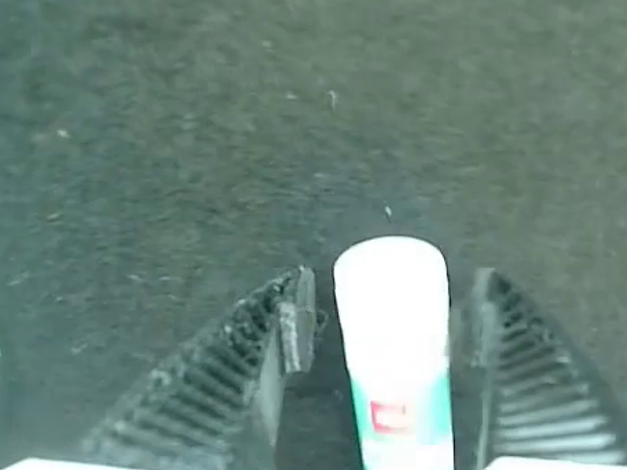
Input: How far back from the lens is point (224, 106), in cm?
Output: Roughly 14.5 centimeters.
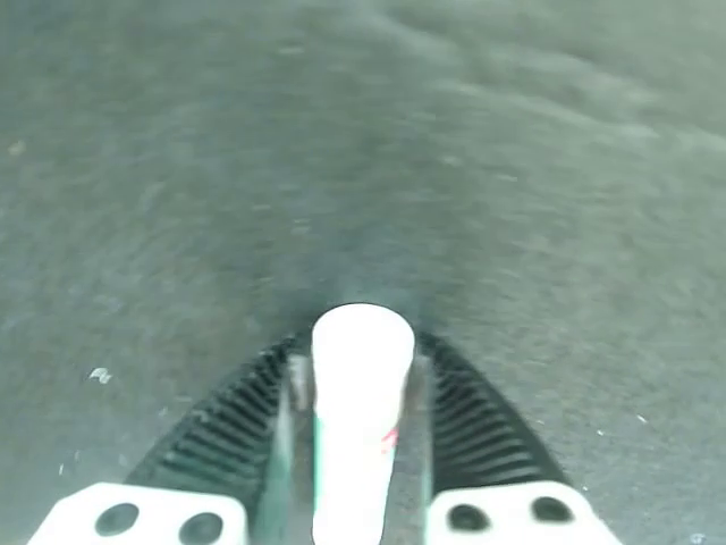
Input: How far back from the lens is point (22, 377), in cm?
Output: Roughly 15.2 centimeters.
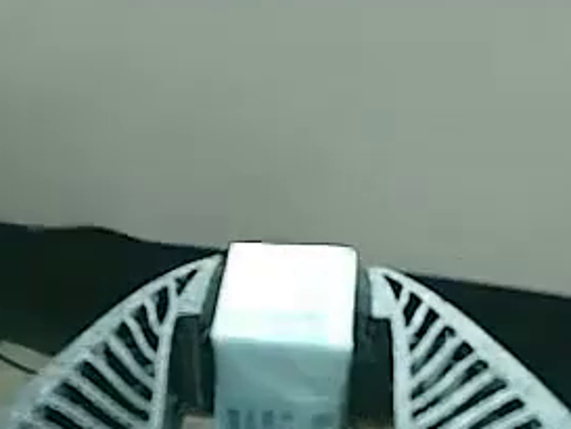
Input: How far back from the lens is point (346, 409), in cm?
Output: Roughly 12.6 centimeters.
